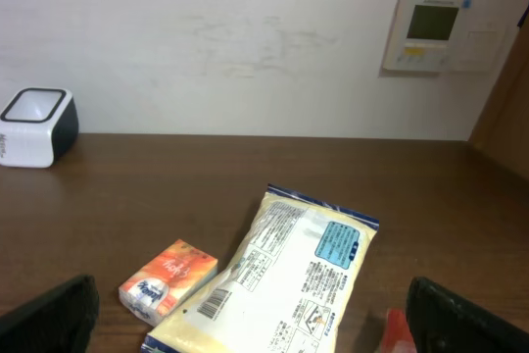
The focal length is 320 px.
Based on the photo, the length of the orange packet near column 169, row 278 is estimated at 7.6 cm.
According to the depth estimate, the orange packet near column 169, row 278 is 27.6 cm from the camera.
